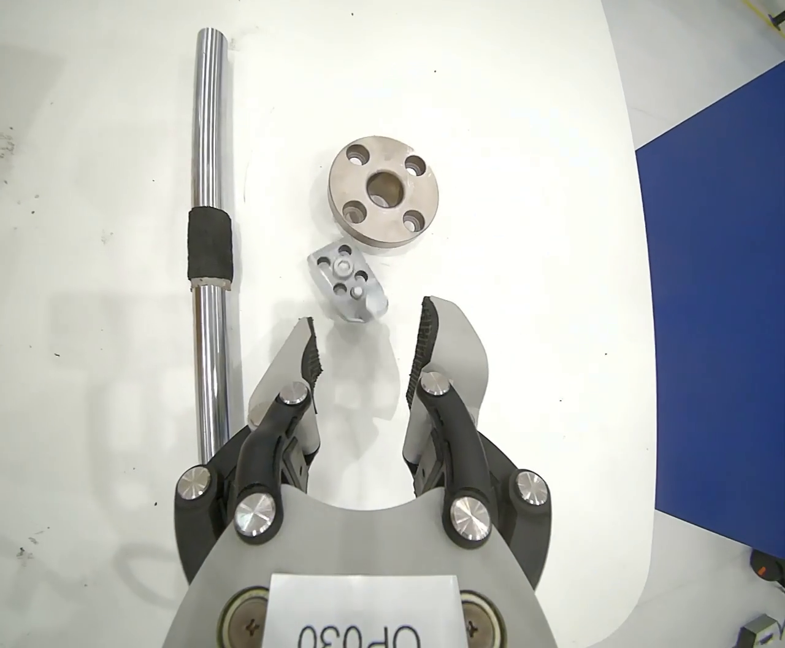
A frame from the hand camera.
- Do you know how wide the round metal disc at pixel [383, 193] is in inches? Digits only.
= 2
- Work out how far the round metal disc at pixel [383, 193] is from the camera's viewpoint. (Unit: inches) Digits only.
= 6
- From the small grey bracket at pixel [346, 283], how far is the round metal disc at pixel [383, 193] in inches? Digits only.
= 2
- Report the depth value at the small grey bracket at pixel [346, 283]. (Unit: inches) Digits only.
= 6
